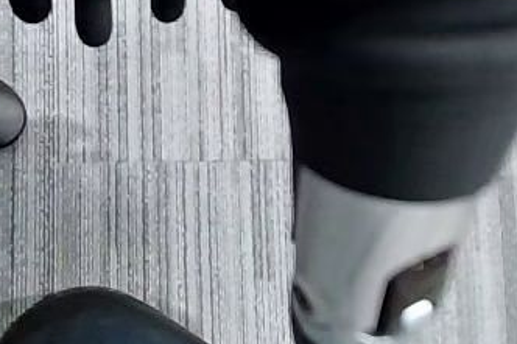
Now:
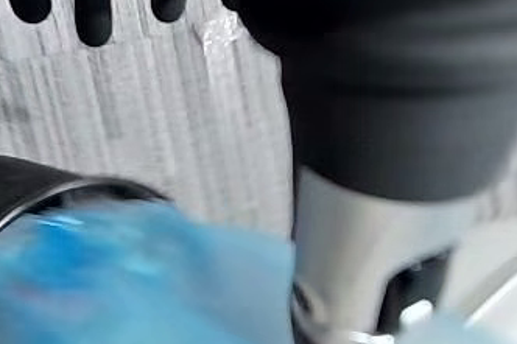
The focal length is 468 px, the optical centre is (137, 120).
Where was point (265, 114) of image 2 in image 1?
[449, 286]
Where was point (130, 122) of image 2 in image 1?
[284, 263]
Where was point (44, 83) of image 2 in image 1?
[194, 194]
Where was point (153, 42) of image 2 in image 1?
hidden
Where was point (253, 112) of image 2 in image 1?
hidden
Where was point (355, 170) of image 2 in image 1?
on the gripper
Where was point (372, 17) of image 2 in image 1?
on the gripper
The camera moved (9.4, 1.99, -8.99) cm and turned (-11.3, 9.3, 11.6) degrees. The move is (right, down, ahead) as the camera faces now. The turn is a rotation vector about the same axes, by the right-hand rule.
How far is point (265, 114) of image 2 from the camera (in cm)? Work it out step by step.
Match in image 1: (449, 286)
Lens distortion: small
Corrected for the turn = (449, 286) rotated by (11.3, -9.3, -11.6) degrees = (356, 128)
Parallax in x = 356 - 265 = 91 px
Pixels from centre = 356 - 137 = 219 px
Depth = (focal length * move right - pixels from centre * move ahead) / parallax = (468 * 9.4 - 219 * (-8.99)) / 91 = (4399.2 - (-1968.81)) / 91 = 6368.01 / 91 = 70.0 cm
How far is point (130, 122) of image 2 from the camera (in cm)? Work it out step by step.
Match in image 1: (284, 263)
Lens distortion: small
Corrected for the turn = (284, 263) rotated by (11.3, -9.3, -11.6) degrees = (215, 141)
Parallax in x = 215 - 130 = 85 px
Pixels from centre = 215 - 137 = 78 px
Depth = (focal length * move right - pixels from centre * move ahead) / parallax = (468 * 9.4 - 78 * (-8.99)) / 85 = (4399.2 - (-701.22)) / 85 = 5100.42 / 85 = 60.0 cm
